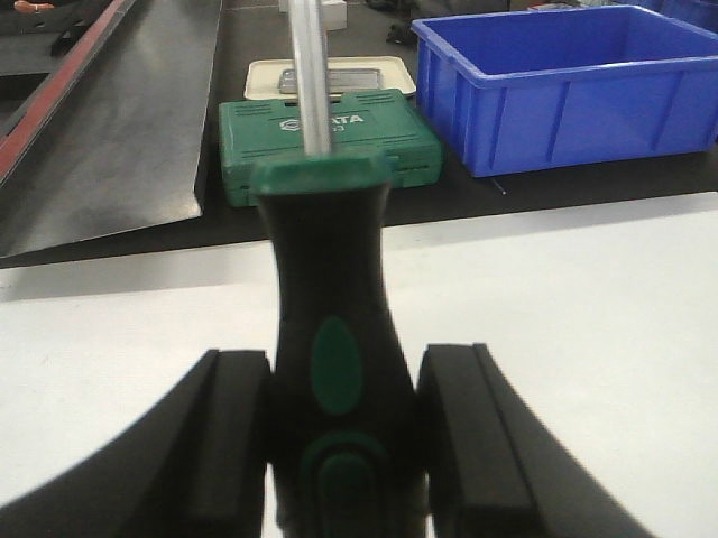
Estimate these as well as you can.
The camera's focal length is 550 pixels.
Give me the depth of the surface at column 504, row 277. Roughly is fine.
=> It's 77cm away.
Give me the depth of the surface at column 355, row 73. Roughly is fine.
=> It's 134cm away.
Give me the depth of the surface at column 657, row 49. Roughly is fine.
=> It's 108cm away.
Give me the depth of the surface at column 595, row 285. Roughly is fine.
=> It's 75cm away.
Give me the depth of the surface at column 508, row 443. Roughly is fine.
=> It's 8cm away.
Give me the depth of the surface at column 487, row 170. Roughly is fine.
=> It's 91cm away.
